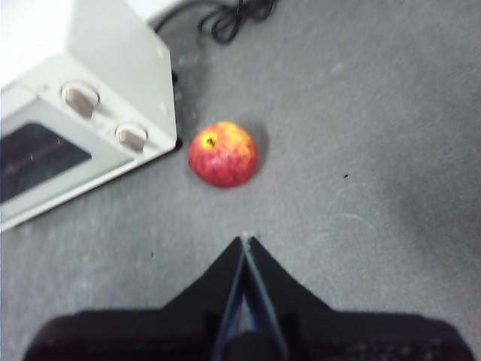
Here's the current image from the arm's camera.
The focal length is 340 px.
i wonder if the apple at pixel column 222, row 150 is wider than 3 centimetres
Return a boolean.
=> True
